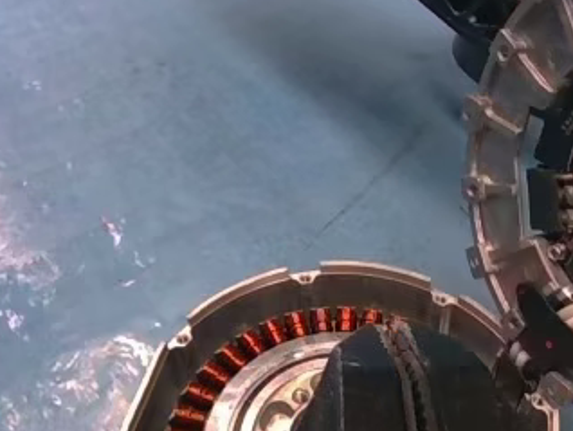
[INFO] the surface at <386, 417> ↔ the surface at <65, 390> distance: 14.5 centimetres.
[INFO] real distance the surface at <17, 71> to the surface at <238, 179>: 12.0 centimetres.
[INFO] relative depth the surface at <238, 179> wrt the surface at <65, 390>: 5.2 centimetres.
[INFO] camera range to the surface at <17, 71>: 30.3 centimetres.
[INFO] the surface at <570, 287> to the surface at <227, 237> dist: 11.7 centimetres.
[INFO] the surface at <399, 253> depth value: 22.2 centimetres.
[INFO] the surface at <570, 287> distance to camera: 14.3 centimetres.
